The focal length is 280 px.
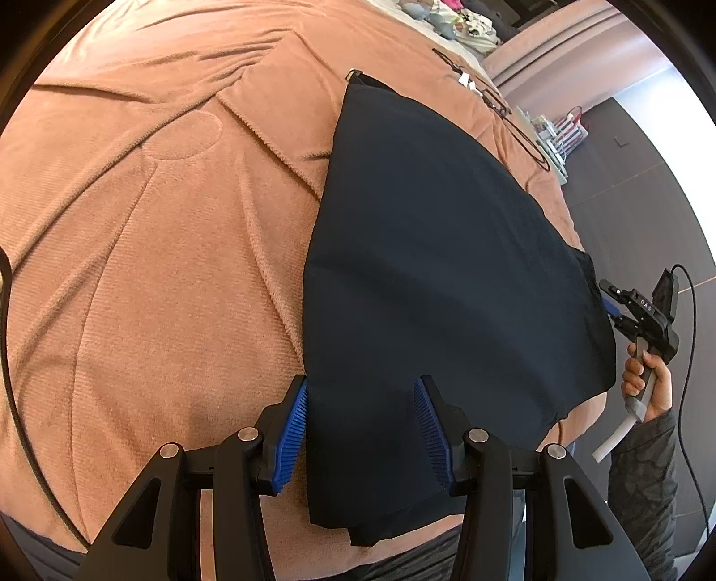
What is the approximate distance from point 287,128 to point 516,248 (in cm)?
20.6

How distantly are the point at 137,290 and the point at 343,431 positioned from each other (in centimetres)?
10.5

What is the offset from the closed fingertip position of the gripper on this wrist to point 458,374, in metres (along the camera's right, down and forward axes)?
(0.054, 0.001, 0.011)

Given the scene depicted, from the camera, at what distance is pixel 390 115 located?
0.572ft

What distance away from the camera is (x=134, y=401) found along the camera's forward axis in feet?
0.243

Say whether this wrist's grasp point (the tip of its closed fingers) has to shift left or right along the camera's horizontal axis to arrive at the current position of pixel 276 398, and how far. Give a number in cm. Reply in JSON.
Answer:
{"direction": "left", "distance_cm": 3.4}

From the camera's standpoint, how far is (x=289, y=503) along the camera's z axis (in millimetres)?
93

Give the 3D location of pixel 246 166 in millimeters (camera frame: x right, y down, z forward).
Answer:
(-61, -77, 125)

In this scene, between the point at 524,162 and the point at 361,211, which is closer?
the point at 361,211

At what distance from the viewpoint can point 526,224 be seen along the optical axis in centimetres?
22.8

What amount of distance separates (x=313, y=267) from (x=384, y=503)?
0.373 ft

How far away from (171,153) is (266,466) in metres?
0.153

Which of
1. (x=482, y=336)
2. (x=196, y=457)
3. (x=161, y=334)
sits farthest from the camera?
(x=482, y=336)

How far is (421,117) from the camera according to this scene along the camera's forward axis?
190 mm

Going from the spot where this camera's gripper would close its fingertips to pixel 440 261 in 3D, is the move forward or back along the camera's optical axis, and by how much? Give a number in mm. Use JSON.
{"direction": "forward", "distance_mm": 24}

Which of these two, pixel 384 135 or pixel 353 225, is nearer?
pixel 353 225

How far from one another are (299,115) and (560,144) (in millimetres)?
1747

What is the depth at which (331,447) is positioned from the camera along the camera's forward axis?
0.336ft

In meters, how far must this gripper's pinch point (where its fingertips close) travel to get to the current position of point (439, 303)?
0.059

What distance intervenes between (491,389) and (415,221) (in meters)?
0.113

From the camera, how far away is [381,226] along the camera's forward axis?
0.140 meters

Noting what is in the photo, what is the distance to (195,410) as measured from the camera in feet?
0.285

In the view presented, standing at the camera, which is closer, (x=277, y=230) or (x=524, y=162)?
(x=277, y=230)

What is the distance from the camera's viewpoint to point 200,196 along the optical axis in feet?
0.356

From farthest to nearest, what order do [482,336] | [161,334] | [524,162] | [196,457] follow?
[524,162]
[482,336]
[161,334]
[196,457]

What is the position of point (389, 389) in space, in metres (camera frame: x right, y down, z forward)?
(0.013, 0.036, 0.119)

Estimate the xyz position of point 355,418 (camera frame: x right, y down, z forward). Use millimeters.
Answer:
(-2, 46, 109)
